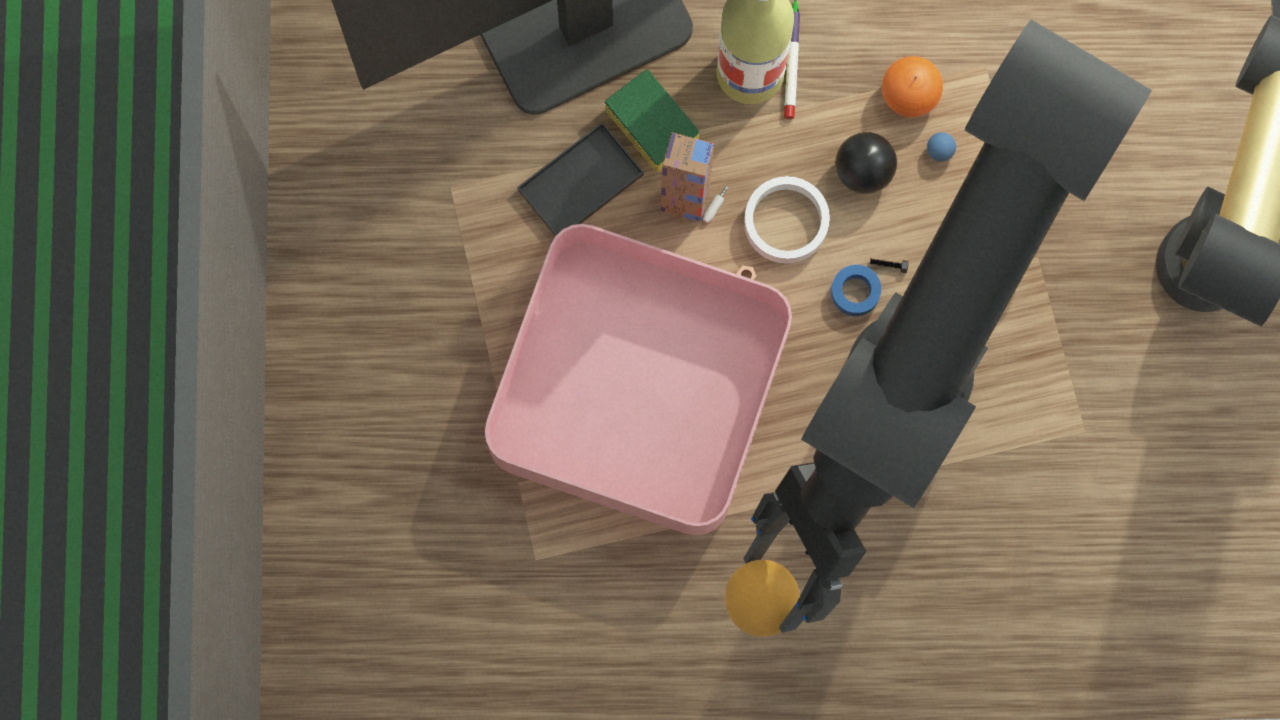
A straight line from the tray at 580,180 to the bolt at 891,264 would be 0.36 meters long.
The camera sees the bolt at 891,264 at a depth of 2.92 meters.
The sponge at 648,117 sits 2.93 meters from the camera.
The z-distance from the camera to the spot at 773,682 is 2.84 meters.
Of the two, the spot at 61,453 and the spot at 550,408, the farther is the spot at 61,453.
From where the picture was taken, the tray at 580,180 is about 2.95 meters away.
